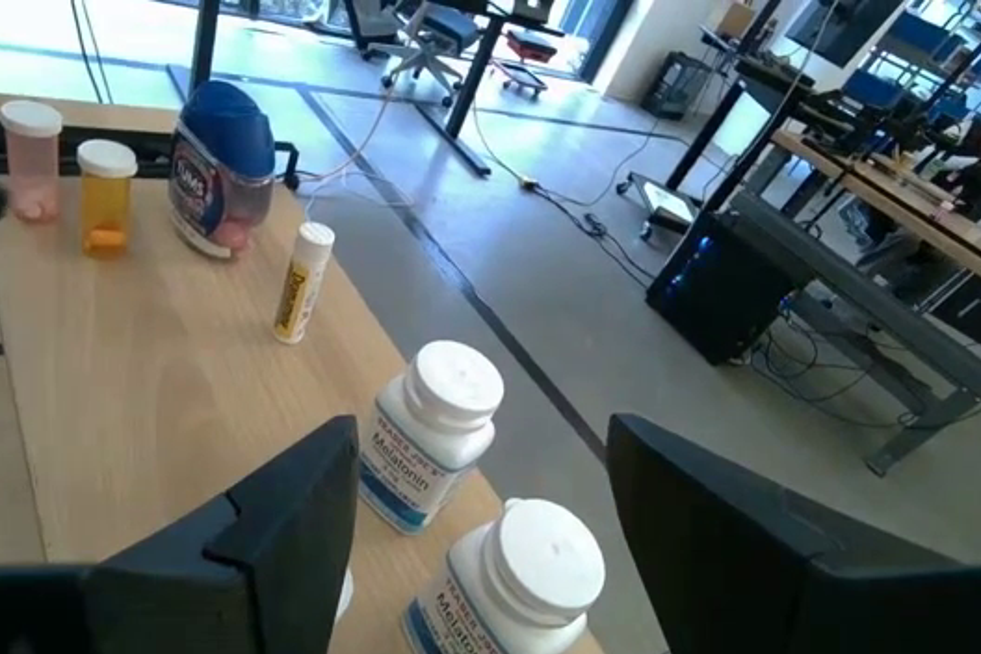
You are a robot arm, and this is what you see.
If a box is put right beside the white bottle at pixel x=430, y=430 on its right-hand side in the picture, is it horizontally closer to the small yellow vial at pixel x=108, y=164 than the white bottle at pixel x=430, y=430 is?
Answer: no
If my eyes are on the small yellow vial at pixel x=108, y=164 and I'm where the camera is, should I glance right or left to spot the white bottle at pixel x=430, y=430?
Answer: right
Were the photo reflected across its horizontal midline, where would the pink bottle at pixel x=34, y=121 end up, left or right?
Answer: left
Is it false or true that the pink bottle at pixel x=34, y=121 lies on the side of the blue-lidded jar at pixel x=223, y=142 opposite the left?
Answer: false
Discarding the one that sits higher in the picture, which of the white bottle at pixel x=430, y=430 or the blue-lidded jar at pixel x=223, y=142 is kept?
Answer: the white bottle
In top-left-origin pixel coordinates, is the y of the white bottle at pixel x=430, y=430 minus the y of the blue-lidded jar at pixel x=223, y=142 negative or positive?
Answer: positive
